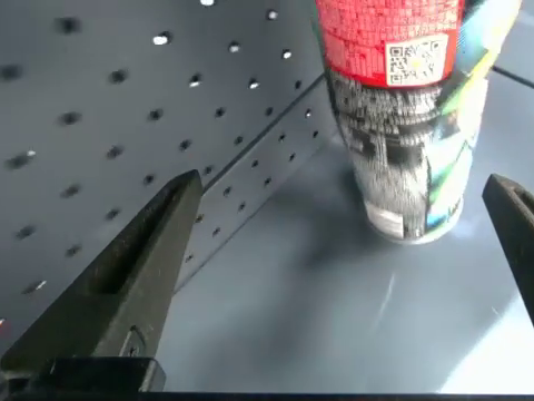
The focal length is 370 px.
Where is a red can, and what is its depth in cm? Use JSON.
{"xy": [388, 37], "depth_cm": 10.1}
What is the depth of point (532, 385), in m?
0.191
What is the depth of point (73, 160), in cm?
15.8
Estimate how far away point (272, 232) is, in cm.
26.2
